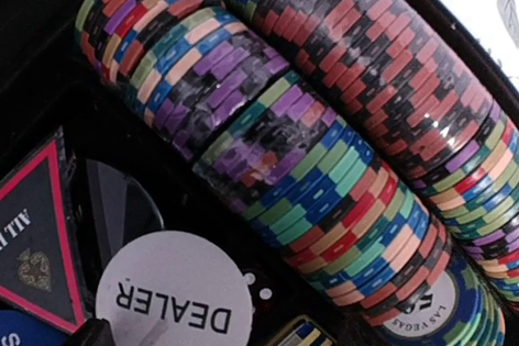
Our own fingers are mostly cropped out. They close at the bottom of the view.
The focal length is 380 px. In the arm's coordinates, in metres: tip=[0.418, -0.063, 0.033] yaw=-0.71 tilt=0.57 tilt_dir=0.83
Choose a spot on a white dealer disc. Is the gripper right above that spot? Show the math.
White dealer disc: pixel (174, 296)
Where the gripper would land: (226, 338)
Offset right in the picture ≈ -0.015 m
Offset up in the picture ≈ 0.011 m
Picture right, in the arm's axes = (cos(yaw), sin(yaw)) = (cos(-0.71), sin(-0.71)) = (0.758, -0.652)
Picture up, in the arm's axes = (-sin(yaw), cos(yaw)) = (0.652, 0.758)
Move = offset right × picture right + offset up × picture up = -0.015 × (0.758, -0.652) + 0.011 × (0.652, 0.758) = (-0.004, 0.018) m
Target = tip + move = (0.418, -0.063) + (-0.004, 0.018) = (0.414, -0.045) m
Distance to move = √((-0.004)² + 0.018²) = 0.018 m
Lined up (within 0.02 m)? 0.018 < 0.02, so yes
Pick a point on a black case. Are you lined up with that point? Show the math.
Black case: pixel (14, 79)
Where the gripper would land: (226, 338)
Offset right in the picture ≈ -0.059 m
Offset up in the picture ≈ 0.070 m
Picture right, in the arm's axes = (cos(yaw), sin(yaw)) = (cos(-0.71), sin(-0.71)) = (0.758, -0.652)
Picture up, in the arm's axes = (-sin(yaw), cos(yaw)) = (0.652, 0.758)
Move = offset right × picture right + offset up × picture up = -0.059 × (0.758, -0.652) + 0.070 × (0.652, 0.758) = (0.001, 0.092) m
Target = tip + move = (0.418, -0.063) + (0.001, 0.092) = (0.419, 0.029) m
Distance to move = √(0.001² + 0.092²) = 0.092 m
Lined up (within 0.02 m)? 0.092 ≥ 0.02, so no
